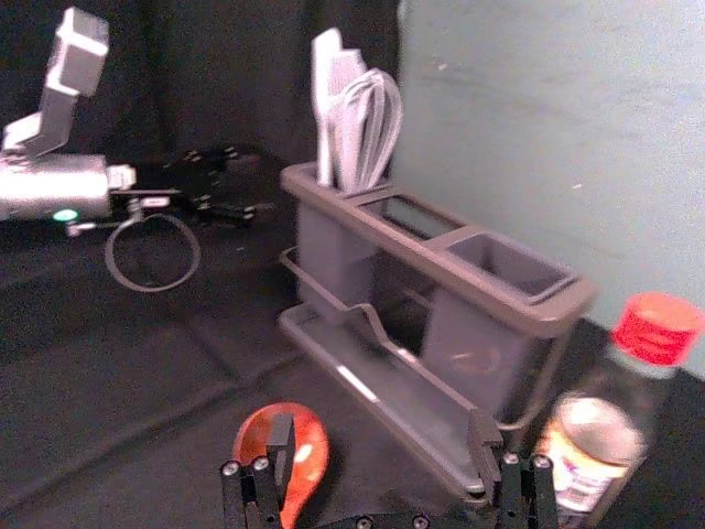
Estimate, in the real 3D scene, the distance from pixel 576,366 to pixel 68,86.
distance from pixel 576,366 to pixel 68,86 is roughly 49.0 cm
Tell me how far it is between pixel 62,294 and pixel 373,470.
Going straight from pixel 62,294 to pixel 373,470 covers 37.3 cm.
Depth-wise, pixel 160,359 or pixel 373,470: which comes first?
Of pixel 160,359 and pixel 373,470, nearest the camera position is pixel 373,470.
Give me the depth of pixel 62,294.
From the viewpoint of this photo, pixel 62,294 is 45.8 cm away.
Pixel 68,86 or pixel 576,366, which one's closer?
Of pixel 576,366 and pixel 68,86, nearest the camera position is pixel 68,86.
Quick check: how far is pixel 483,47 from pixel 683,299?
The Euclidean distance from pixel 483,47 to pixel 683,299 measures 53.3 cm.
